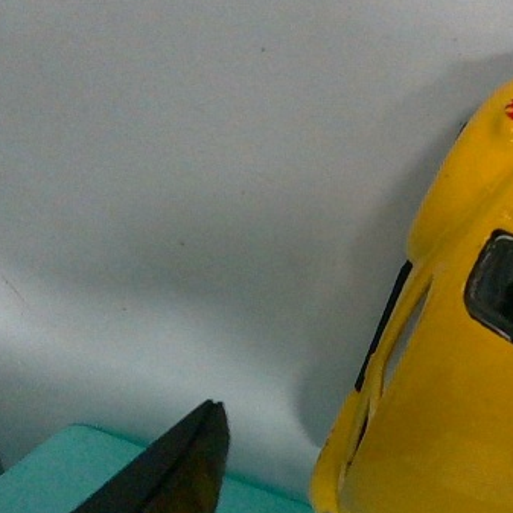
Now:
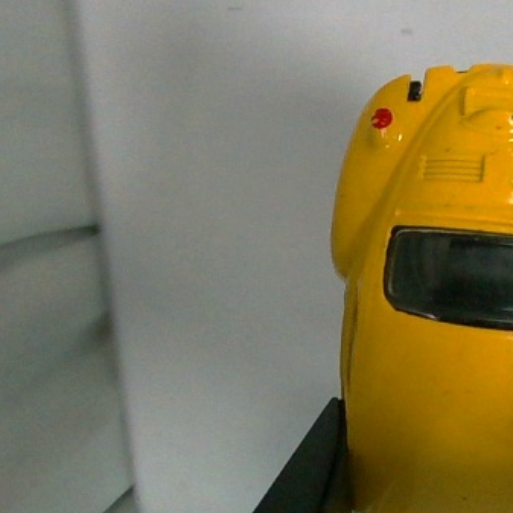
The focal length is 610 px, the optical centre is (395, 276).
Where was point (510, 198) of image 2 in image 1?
moved
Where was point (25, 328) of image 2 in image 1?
out of view
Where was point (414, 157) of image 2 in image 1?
moved
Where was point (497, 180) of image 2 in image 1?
moved
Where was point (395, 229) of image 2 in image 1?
moved
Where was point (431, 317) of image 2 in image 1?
moved
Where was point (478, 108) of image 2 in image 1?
moved
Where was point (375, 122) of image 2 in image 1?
moved
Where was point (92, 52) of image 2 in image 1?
out of view
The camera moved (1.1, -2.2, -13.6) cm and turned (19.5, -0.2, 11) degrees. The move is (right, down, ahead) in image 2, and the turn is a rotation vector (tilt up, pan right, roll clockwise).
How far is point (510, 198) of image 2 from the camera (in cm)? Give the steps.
Same point in image 1: it moved, so can't triangulate
Estimated depth ≈ 7.8 cm
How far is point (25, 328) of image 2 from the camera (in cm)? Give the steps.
Same point in image 1: out of view, so can't triangulate
Estimated depth ≈ 20.6 cm
